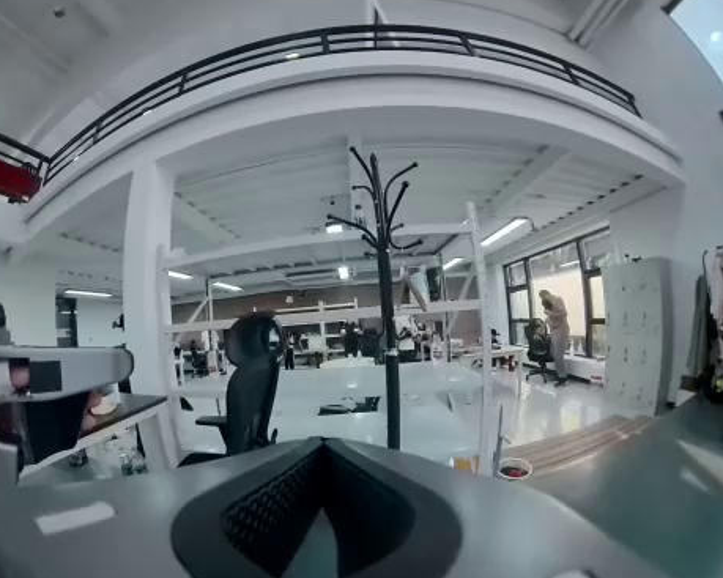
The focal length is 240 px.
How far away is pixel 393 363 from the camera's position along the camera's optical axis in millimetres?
820

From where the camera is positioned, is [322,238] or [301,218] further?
[301,218]

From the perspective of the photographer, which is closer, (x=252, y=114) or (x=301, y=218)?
(x=252, y=114)

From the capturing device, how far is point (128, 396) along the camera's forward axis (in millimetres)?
860

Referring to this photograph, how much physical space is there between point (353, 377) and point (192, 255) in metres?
1.290

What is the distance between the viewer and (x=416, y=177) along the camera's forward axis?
254.7 centimetres

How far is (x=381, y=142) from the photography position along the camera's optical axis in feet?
6.426

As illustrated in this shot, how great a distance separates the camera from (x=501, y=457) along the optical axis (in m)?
1.583

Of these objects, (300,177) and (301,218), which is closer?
(300,177)

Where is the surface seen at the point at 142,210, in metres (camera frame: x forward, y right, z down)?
(1.180, -1.409, -0.578)

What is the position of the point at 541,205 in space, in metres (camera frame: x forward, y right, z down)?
(3.209, 2.724, -1.319)

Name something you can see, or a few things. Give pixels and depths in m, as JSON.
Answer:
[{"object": "rack", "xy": [385, 306], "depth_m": 0.847}]

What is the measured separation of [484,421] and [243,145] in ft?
7.477

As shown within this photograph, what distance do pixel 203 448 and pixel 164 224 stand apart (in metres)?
1.572

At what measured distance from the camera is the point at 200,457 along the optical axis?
0.799m

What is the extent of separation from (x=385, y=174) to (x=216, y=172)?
1672 mm

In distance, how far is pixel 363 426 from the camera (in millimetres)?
1489

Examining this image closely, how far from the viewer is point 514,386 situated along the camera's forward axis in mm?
3704
